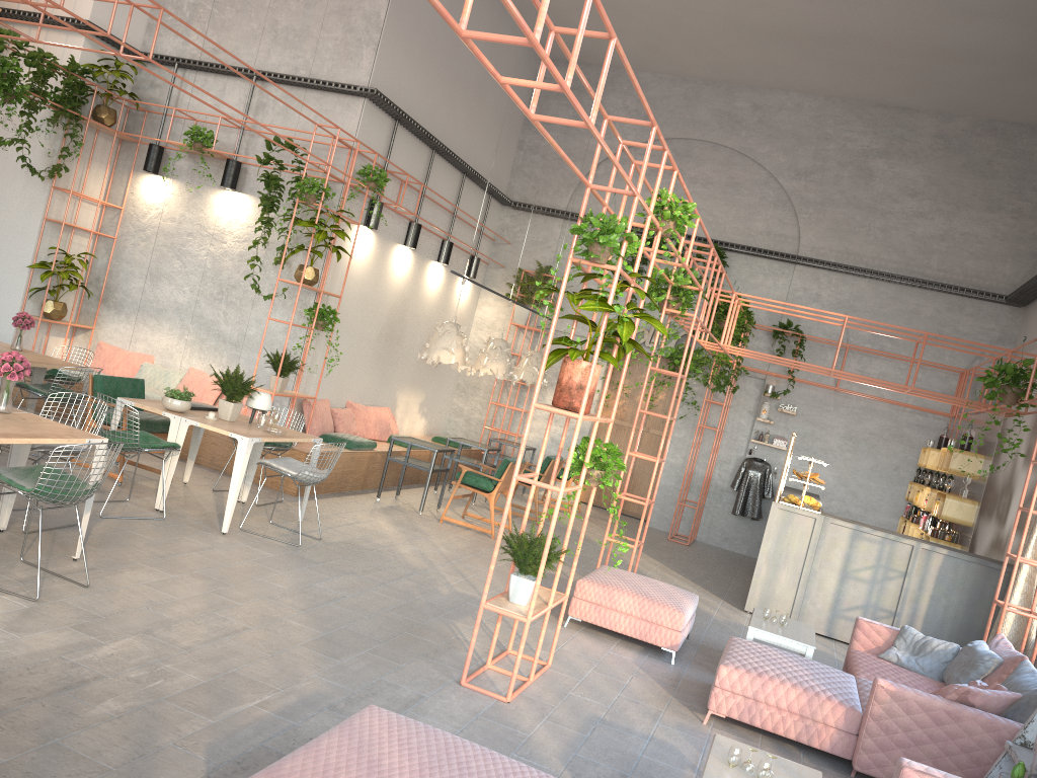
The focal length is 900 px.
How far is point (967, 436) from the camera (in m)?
10.60
